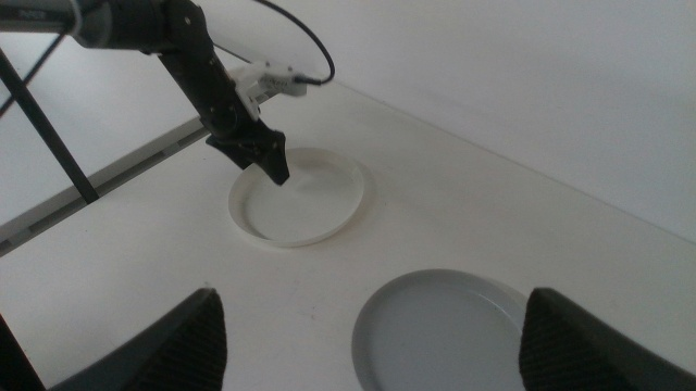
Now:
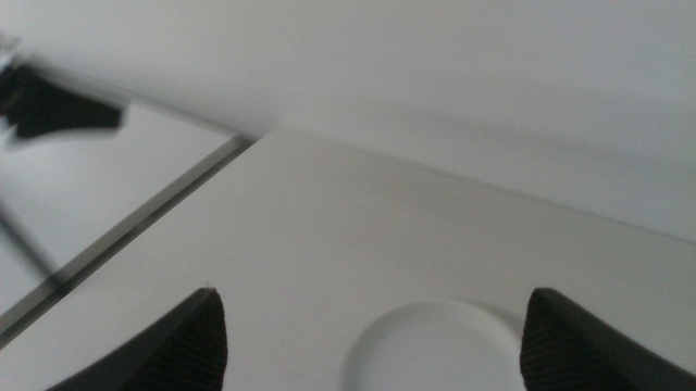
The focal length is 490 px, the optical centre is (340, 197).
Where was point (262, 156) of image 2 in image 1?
[297, 99]
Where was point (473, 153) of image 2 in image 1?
[513, 128]
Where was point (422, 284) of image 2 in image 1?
[439, 249]
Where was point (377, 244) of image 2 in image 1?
[400, 204]
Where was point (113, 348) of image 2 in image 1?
[131, 260]
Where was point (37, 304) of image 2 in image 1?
[61, 207]
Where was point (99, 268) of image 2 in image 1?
[125, 182]
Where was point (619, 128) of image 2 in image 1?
[670, 125]
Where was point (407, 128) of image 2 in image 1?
[449, 92]
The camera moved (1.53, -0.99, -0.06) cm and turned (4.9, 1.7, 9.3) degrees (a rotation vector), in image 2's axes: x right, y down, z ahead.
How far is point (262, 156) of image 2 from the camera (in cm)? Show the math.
Match in image 1: (297, 99)
Lens distortion: small
With the camera's turn undone = (297, 99) rotated by (-4.9, -1.7, -9.3) degrees = (271, 151)
Parallax in x = 271 − 262 = 9 px, too small to triangulate
Depth ≈ 86.5 cm
